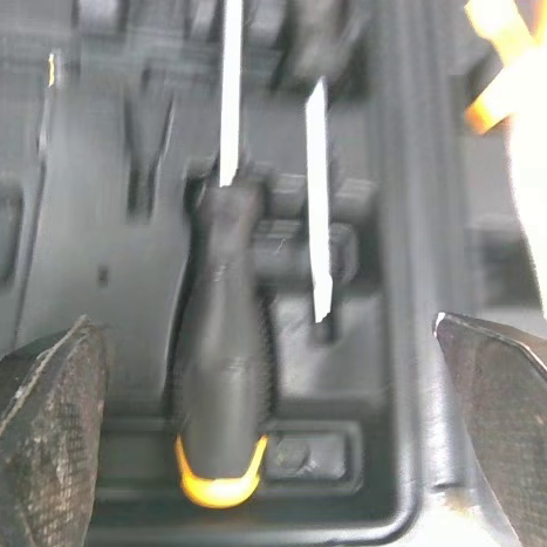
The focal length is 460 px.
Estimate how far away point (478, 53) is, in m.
0.15
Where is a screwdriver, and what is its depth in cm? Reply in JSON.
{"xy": [221, 369], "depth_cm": 11.4}
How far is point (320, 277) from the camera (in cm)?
13.2
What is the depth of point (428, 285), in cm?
12.9
